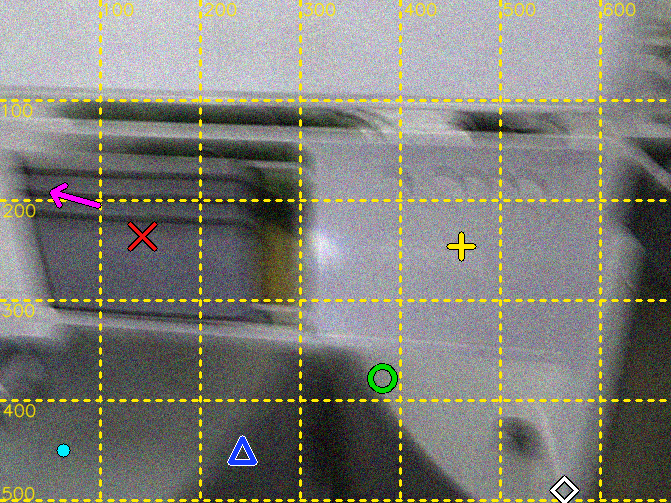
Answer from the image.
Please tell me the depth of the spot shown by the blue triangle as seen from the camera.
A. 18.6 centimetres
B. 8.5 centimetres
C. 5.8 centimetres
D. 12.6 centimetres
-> B
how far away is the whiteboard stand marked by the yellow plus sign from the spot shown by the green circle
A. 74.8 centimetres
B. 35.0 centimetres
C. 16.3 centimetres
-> A
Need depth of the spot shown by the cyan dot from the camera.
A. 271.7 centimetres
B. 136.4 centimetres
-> B
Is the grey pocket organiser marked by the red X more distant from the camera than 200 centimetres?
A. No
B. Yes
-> A
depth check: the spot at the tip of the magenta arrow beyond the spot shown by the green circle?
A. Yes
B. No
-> B
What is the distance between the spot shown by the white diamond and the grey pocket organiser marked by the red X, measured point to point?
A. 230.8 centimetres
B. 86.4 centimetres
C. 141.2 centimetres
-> B
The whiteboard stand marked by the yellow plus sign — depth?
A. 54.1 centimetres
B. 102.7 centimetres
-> B
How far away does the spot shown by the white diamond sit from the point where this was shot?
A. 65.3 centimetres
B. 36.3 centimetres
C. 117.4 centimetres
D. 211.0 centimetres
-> C
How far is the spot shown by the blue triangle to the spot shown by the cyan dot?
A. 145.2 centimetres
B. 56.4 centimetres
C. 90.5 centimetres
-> A
